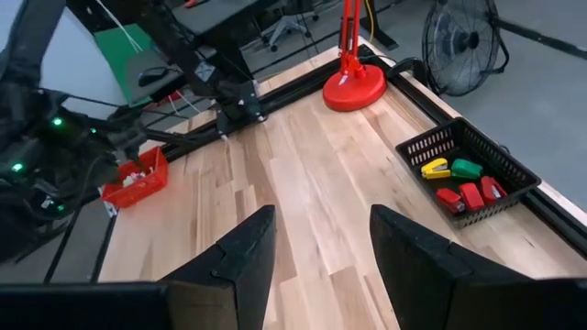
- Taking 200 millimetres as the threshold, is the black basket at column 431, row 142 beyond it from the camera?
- yes
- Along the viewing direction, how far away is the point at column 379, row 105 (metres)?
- About 0.631 metres from the camera.
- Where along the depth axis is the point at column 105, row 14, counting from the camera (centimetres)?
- Close to 314.6 centimetres.
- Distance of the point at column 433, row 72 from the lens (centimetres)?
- Maybe 154.7 centimetres.
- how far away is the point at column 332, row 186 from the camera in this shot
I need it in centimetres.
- 52.9 centimetres.
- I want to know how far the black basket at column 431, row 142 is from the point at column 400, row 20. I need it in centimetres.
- About 276.1 centimetres.
